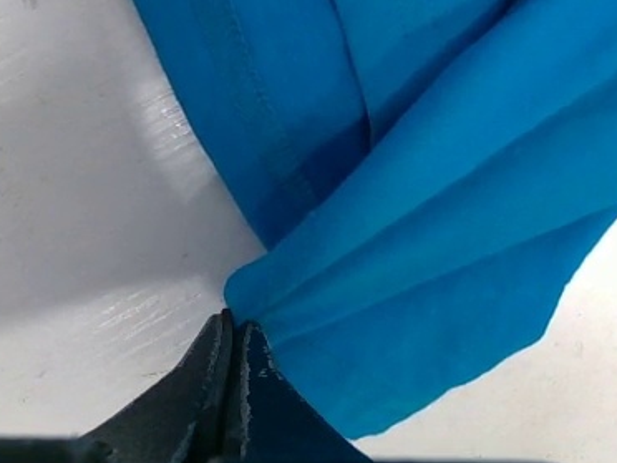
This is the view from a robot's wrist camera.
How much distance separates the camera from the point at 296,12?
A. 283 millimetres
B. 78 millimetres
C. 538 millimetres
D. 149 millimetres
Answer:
D.
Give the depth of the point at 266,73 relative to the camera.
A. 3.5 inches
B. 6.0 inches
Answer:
B.
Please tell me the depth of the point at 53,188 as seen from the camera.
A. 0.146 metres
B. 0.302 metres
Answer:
A.
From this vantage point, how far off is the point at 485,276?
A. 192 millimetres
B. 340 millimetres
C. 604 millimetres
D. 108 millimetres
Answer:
A.
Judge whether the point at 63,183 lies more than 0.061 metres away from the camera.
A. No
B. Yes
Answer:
B.
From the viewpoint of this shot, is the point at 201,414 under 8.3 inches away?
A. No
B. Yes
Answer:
B.
